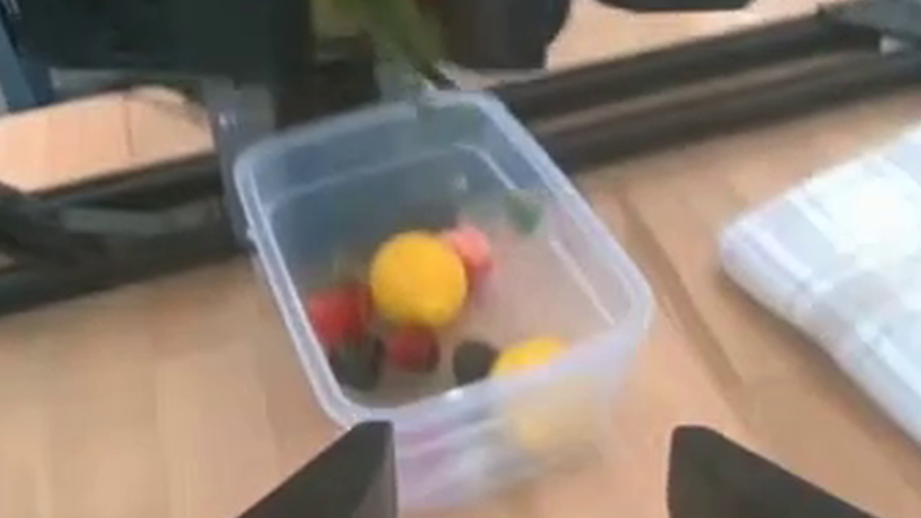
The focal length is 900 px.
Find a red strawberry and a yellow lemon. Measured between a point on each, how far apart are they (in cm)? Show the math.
Red strawberry: pixel (341, 313), depth ≈ 39.8 cm
Yellow lemon: pixel (415, 267), depth ≈ 39.5 cm
Gap in the image plane ≈ 3.9 cm
Depth gap = 39.8 - 39.5 = 0.3 cm
Distance = √(gap in the image plane² + depth gap²) = √(3.9² + 0.3²) = 3.9 cm
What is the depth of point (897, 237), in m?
0.387
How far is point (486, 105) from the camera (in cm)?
40.2
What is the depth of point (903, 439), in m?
0.363
